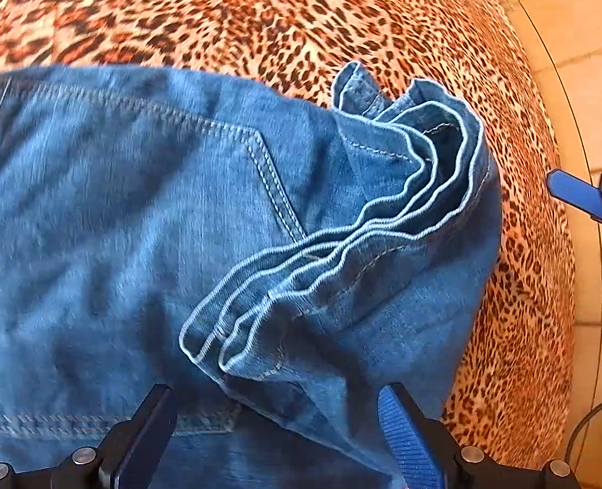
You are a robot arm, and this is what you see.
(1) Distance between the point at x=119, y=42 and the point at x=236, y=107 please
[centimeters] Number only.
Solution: 9.0
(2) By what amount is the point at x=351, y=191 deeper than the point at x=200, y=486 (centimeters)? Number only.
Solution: 5.0
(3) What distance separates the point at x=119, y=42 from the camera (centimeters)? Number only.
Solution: 15.1
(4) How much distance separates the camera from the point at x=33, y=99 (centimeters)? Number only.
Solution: 11.5
